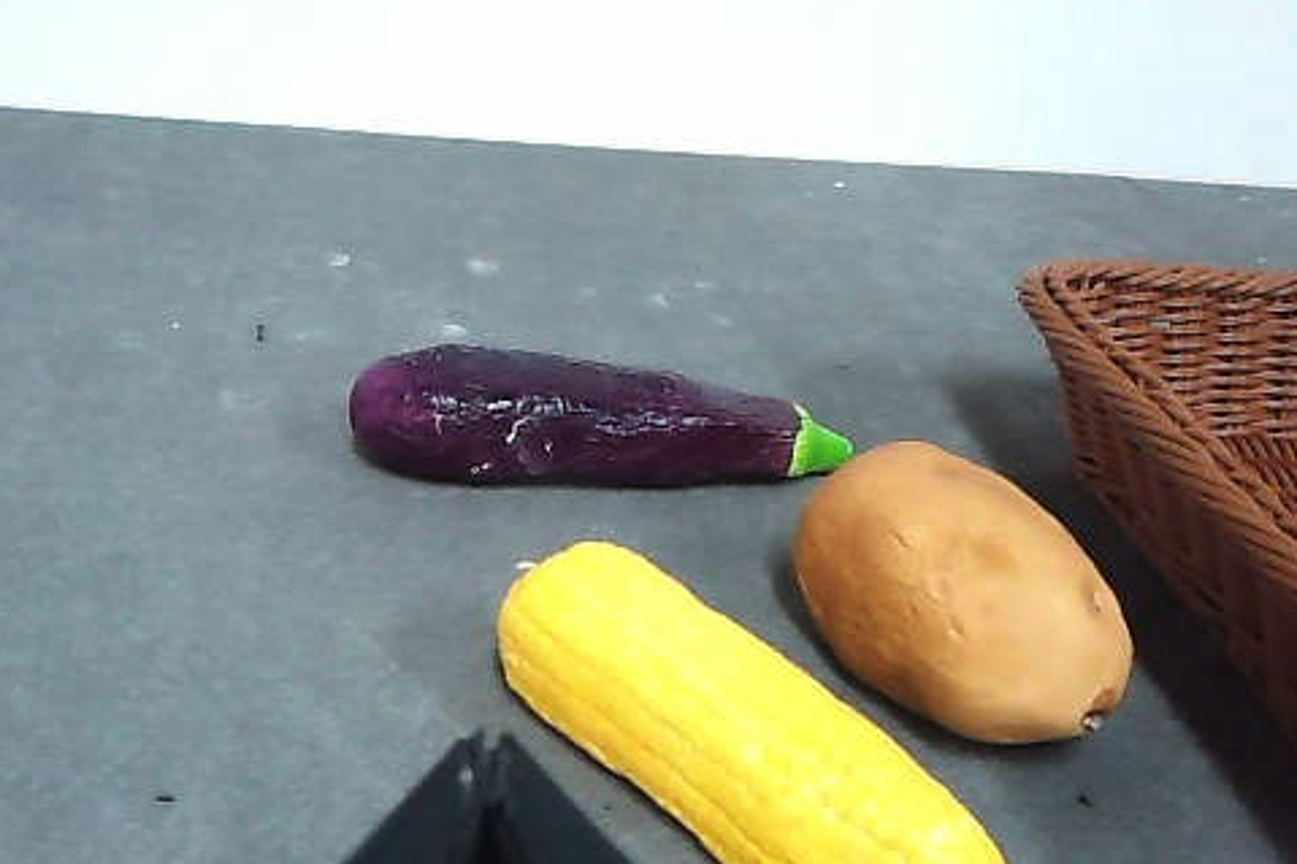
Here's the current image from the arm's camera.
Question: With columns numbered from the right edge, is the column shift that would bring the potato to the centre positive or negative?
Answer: Positive

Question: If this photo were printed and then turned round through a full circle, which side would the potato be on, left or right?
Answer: Right

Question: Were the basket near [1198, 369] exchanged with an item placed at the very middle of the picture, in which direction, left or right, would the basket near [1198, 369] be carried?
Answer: Left

